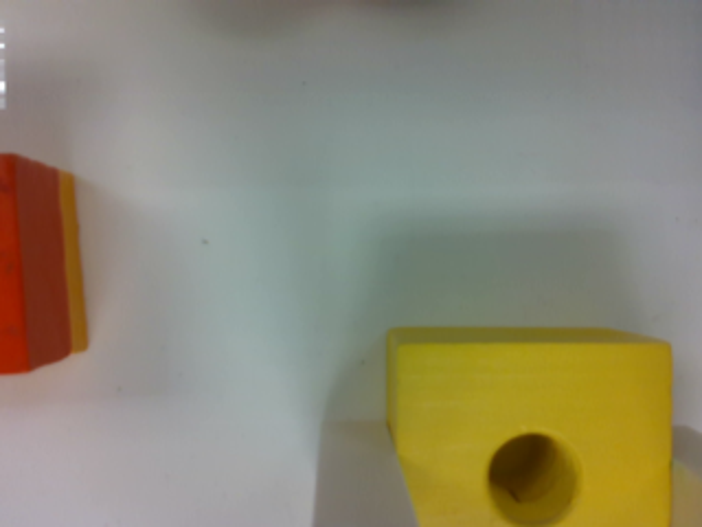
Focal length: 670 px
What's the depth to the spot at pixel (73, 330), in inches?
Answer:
About 5.7 inches from the camera.
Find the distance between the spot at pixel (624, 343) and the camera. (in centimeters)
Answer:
Around 12.3 centimeters.
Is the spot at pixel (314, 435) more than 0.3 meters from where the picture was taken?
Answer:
No.
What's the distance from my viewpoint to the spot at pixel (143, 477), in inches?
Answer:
I'd say 6.0 inches.
